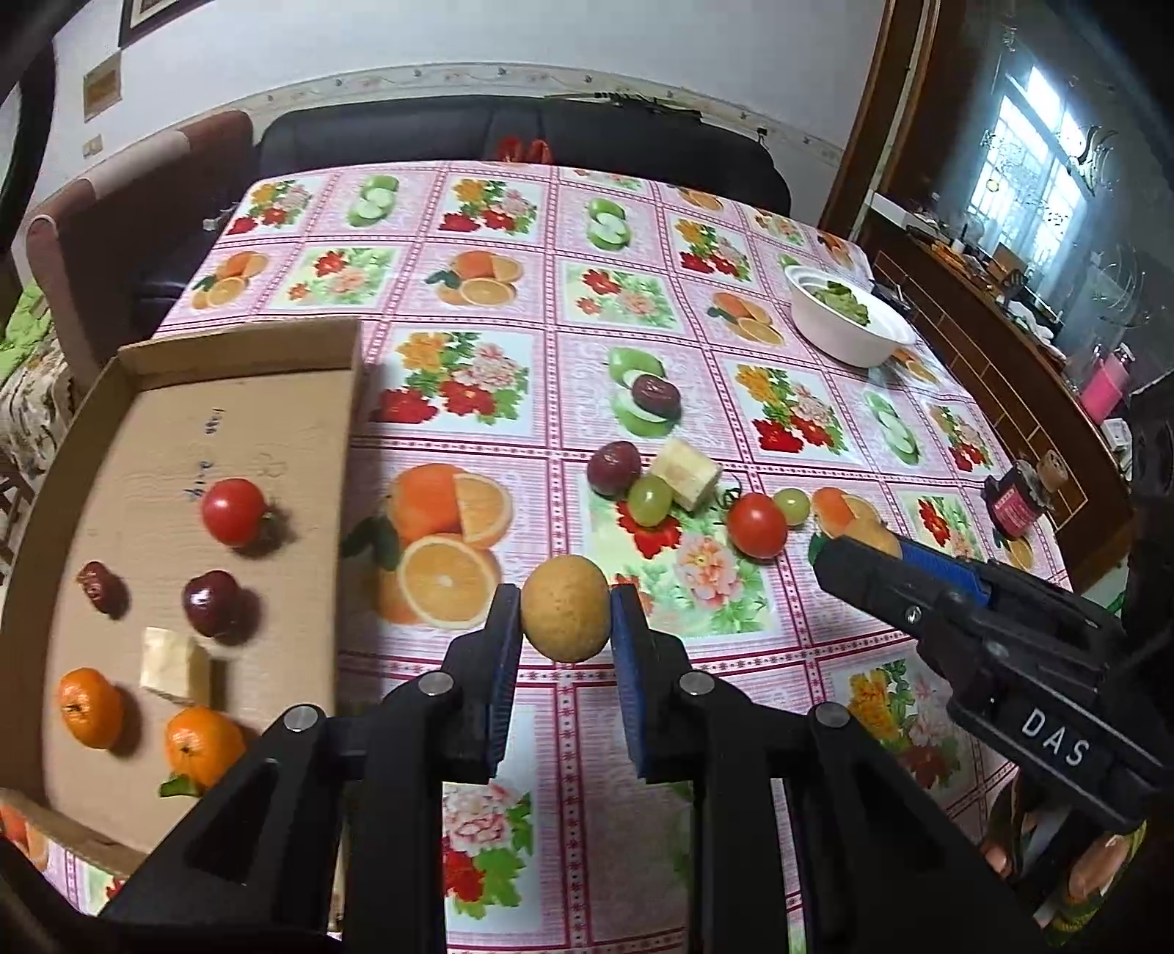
Q1. Say someone nudges the white bowl at 837,336 straight away from the middle of the picture. Would it slide right or left?
A1. right

Q2. If the gripper is at the image centre, which way, right or left, must it move in the image to get away from the white bowl at 837,336?
A2. left

